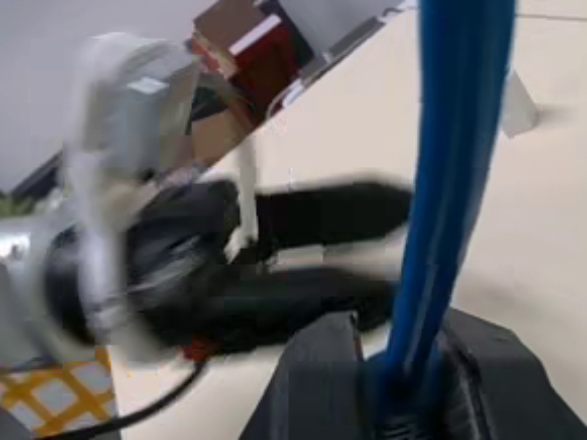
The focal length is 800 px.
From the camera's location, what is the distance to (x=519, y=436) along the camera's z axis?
0.07 m

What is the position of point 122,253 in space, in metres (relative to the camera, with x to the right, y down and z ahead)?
(-0.054, 0.011, 0.254)

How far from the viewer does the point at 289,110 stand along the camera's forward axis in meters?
0.78

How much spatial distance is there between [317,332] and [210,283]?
16.0cm

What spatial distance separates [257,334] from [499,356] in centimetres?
16.5

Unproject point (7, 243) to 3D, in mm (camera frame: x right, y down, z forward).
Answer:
(-103, 9, 287)

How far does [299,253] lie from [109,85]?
94 mm

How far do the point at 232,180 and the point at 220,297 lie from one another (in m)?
0.05

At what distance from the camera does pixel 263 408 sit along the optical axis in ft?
0.24

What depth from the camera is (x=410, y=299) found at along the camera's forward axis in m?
0.07

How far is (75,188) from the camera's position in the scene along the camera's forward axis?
10.09 inches

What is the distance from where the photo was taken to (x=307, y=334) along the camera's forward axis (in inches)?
3.30

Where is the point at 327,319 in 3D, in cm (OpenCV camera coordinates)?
(0.4, 1.1, 8.7)

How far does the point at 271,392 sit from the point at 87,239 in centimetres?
19.9

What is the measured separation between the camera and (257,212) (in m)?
0.28

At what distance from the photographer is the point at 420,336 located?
7.6 cm

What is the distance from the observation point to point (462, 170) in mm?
61
